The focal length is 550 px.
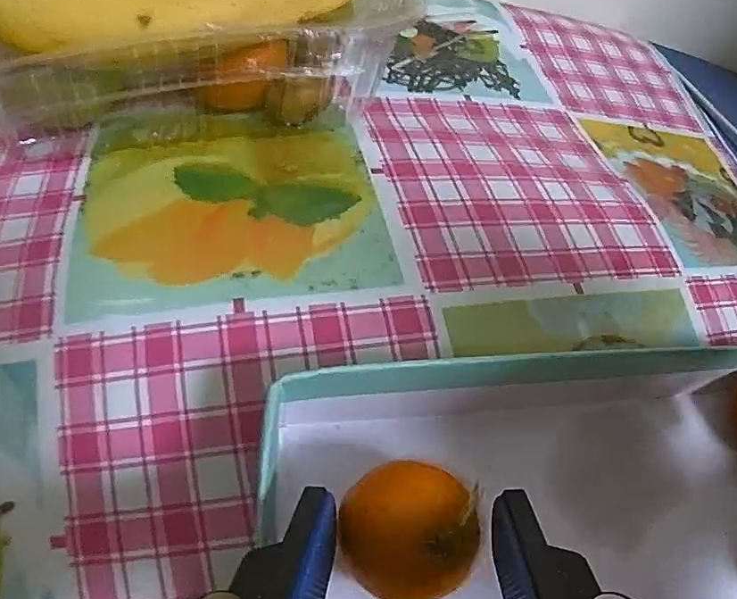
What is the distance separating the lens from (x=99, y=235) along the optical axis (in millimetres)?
176

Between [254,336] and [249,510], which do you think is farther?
[254,336]

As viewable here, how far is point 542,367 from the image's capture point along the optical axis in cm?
15.1

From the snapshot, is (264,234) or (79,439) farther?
(264,234)

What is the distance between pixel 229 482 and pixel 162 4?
0.530ft

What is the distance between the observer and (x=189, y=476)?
143mm

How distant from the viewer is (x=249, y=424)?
0.499 ft

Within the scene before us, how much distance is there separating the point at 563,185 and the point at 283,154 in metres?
0.122

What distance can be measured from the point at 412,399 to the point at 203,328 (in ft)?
0.220

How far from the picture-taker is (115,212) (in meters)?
0.183

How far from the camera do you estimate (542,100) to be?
284mm

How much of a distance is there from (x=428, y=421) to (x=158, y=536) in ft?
0.281

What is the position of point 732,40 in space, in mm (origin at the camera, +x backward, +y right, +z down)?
(-387, 329, -254)

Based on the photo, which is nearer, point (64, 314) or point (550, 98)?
point (64, 314)

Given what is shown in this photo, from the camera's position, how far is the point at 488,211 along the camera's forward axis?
0.693ft

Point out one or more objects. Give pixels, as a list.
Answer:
- clear plastic punnet (186, 70)

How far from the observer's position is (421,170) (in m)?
0.220

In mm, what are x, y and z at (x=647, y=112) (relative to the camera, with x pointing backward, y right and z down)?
(-306, 176, -125)
